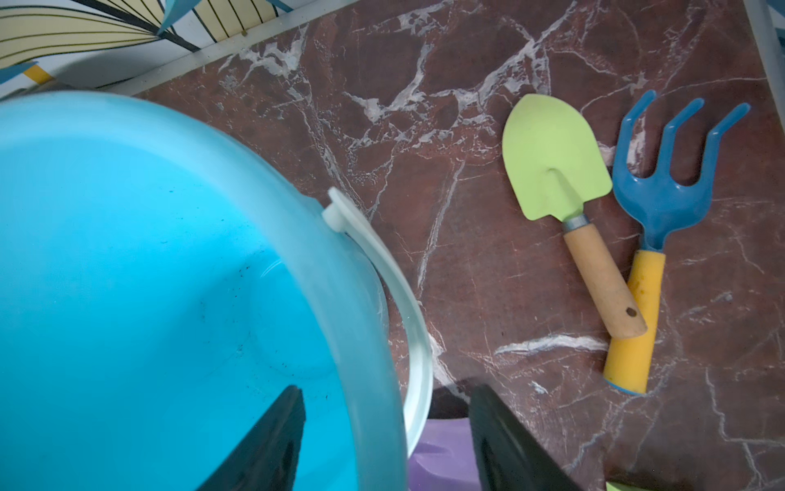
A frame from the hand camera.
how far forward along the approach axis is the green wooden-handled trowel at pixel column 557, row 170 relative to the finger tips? 170 mm more.
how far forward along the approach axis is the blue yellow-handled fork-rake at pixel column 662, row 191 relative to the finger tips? 152 mm more.
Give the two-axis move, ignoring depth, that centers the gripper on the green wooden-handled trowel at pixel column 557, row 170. Approximately 141 mm right and 35 mm up.
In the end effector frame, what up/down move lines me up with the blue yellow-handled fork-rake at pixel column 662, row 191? A correction of 24 mm up.
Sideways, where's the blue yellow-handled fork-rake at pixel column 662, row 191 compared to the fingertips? 219 mm right, more or less.
